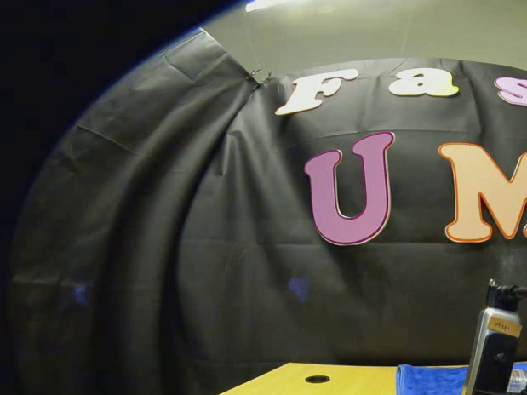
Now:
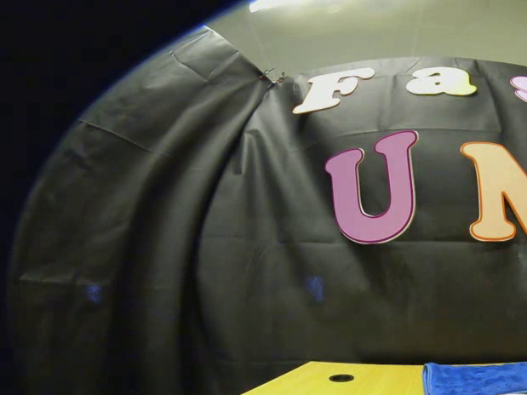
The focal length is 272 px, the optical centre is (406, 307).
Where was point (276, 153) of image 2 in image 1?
[257, 155]
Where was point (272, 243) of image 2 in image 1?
[250, 244]
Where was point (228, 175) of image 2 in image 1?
[209, 177]
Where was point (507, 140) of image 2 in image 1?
[487, 141]
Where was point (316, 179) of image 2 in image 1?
[295, 180]
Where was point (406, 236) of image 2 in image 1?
[382, 237]
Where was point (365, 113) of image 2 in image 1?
[346, 114]
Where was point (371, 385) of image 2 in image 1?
[346, 386]
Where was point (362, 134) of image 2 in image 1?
[341, 135]
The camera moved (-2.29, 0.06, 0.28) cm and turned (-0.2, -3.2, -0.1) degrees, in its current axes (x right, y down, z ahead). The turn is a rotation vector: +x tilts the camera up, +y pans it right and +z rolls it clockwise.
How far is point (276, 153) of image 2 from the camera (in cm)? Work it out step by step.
Match in image 1: (257, 155)
Lens distortion: too large to triangulate
Depth by eye ≈ 62.7 cm
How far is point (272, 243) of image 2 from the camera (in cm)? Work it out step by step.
Match in image 1: (250, 244)
Lens distortion: too large to triangulate
Depth by eye ≈ 64.9 cm
